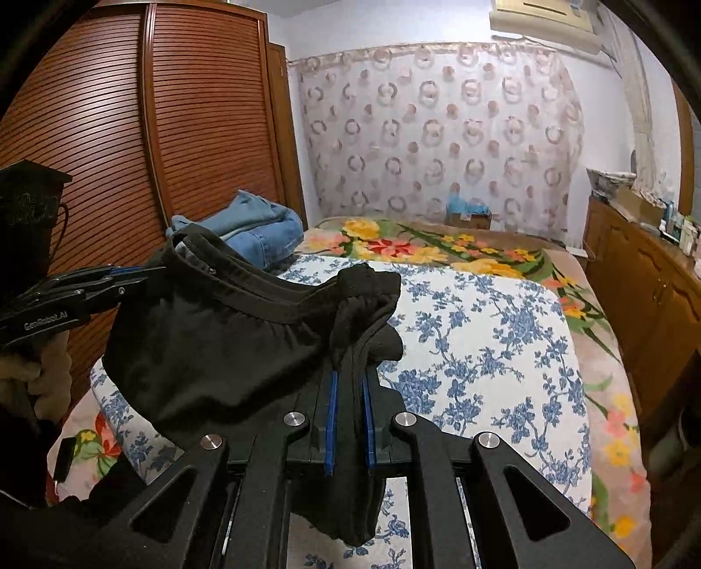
From the lens, pixel [543, 144] is about 1320 mm away.
In the real scene, pixel [463, 198] and the pants at [218, 345] are separated by 2106 mm, point to point.
Pixel [160, 131] has a depth from the camera of 679 mm.
The pants at [218, 345] have a depth from the camera of 160 mm.
The camera's distance to pixel [577, 263] comes out to 993 mm.
The image puts pixel [346, 187] at a depth of 2212 mm.
Looking through the camera, pixel [257, 101] is about 1050 mm away.
